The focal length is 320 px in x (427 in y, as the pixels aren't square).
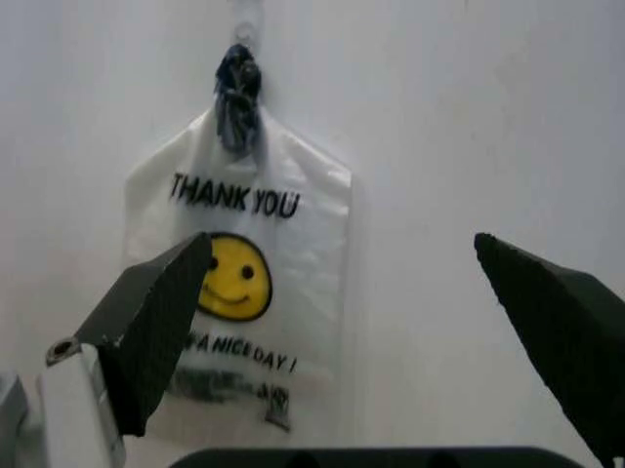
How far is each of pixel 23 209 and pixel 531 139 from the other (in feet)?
2.27

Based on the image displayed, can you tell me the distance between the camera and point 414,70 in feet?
1.24

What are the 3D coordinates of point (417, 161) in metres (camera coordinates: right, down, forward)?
(0.130, -0.068, 0.382)

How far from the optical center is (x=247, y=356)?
41.2cm

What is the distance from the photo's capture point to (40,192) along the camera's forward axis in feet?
1.51

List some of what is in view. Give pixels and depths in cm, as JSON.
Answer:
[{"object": "garbage bag", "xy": [237, 287], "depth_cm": 40.8}]

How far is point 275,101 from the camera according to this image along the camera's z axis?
1.319ft

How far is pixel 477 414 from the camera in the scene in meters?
0.39

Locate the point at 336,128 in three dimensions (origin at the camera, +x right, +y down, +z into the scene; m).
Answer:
(0.033, -0.100, 0.393)

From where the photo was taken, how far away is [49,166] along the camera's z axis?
0.46 meters

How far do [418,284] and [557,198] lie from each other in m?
0.17

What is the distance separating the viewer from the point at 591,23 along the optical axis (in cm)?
34.6

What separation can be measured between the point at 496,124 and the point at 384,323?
221 millimetres

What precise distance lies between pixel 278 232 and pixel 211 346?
147 millimetres

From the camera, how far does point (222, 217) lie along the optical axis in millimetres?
411
